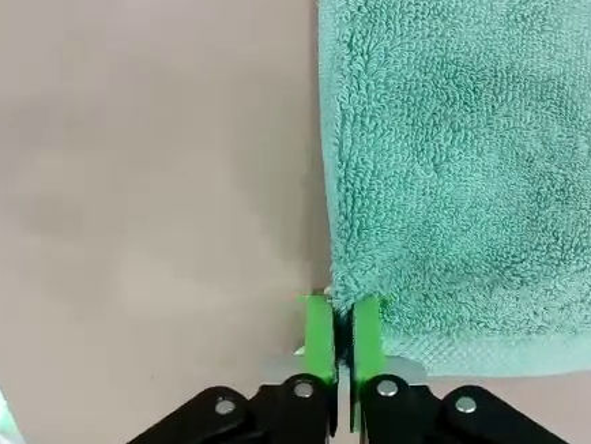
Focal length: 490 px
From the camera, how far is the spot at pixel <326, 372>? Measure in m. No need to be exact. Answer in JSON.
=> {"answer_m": 0.11}
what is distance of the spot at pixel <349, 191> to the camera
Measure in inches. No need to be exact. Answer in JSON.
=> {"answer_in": 6}
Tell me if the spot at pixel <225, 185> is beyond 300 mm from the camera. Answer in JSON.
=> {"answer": false}
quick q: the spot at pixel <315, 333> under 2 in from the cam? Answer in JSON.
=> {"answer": false}
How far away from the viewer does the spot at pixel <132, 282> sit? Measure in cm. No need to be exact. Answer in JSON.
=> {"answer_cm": 16}
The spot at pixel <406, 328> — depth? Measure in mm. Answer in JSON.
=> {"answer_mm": 158}
